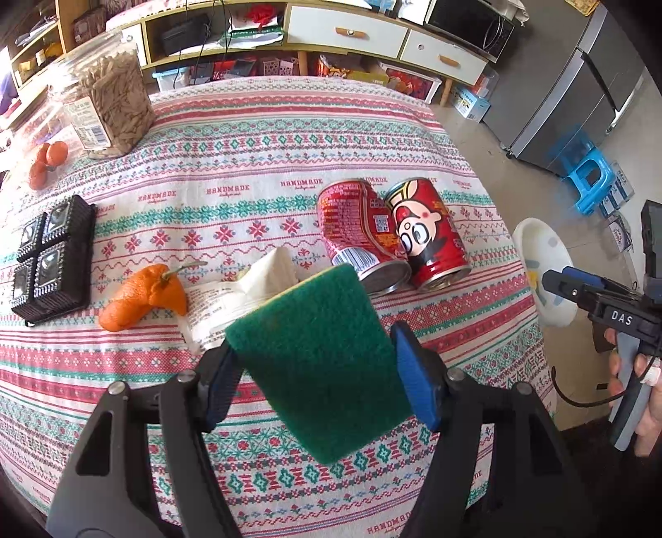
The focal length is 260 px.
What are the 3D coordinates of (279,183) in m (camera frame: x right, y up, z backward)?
(-0.038, 0.073, -0.232)

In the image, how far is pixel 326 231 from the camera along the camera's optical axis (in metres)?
0.176

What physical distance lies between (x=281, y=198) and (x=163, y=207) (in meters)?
0.110

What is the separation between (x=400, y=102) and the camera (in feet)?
1.150

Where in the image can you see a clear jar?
[106,106]

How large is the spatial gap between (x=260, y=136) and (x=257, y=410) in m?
0.264

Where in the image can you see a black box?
[52,261]

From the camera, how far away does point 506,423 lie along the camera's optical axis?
0.052 metres

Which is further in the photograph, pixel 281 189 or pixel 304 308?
pixel 281 189

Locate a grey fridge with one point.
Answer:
[579, 83]

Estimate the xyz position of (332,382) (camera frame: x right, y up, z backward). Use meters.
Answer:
(0.005, -0.050, -0.096)

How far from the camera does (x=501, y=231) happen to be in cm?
26.8

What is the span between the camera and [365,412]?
97 mm

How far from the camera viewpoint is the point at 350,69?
88.0 centimetres

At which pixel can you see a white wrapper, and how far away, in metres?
(236, 302), 0.157 metres

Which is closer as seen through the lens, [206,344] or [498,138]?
[206,344]

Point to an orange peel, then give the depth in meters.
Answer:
(143, 296), 0.135 meters

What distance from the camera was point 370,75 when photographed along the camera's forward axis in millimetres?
819

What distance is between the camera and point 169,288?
149 mm

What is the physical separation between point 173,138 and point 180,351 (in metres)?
0.230

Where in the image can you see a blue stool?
(590, 178)

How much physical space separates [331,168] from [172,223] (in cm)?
16.2

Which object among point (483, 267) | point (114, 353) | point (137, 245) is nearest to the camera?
point (114, 353)
